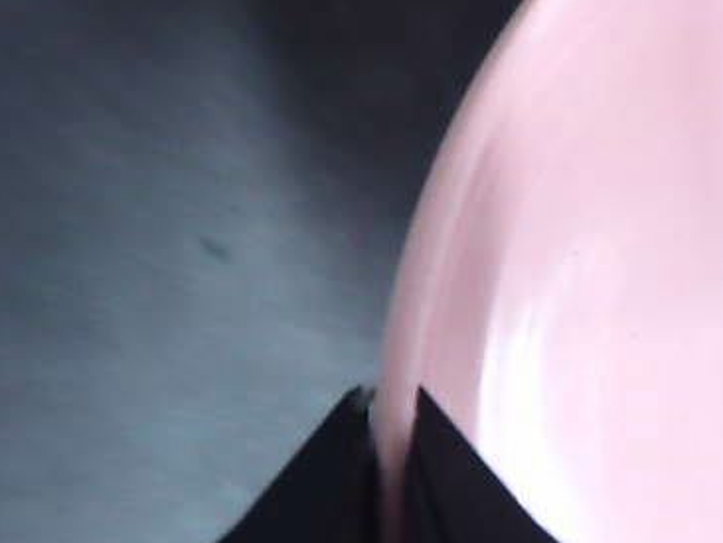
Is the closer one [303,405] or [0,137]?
[0,137]

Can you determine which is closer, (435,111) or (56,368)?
(56,368)

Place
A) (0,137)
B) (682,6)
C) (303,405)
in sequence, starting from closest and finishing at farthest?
(682,6) < (0,137) < (303,405)

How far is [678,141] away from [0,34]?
0.605ft

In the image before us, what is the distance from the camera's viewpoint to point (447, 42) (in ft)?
0.92

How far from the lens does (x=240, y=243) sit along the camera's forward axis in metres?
0.27

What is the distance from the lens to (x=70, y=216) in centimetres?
25.7

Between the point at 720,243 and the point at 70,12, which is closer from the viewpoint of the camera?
the point at 720,243

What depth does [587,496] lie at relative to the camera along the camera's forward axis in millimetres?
168

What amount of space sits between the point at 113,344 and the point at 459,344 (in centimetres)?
14.4

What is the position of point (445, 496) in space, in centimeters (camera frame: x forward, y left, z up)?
(9.4, -0.9, -2.3)

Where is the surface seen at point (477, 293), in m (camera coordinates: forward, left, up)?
(0.150, -0.019, -0.004)

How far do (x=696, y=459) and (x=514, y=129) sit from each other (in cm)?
8.1

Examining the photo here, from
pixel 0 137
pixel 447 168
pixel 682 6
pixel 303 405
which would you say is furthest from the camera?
pixel 303 405

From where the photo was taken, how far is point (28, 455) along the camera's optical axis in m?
0.26

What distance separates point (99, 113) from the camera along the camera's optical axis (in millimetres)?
257

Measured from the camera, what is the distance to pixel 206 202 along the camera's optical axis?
0.875ft

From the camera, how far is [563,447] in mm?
165

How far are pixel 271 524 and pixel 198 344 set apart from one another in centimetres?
18.4

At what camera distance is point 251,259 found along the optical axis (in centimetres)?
27.2

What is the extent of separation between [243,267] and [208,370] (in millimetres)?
32

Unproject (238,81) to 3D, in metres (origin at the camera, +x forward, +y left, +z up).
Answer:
(0.266, 0.037, 0.057)

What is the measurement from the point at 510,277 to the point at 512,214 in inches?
0.45
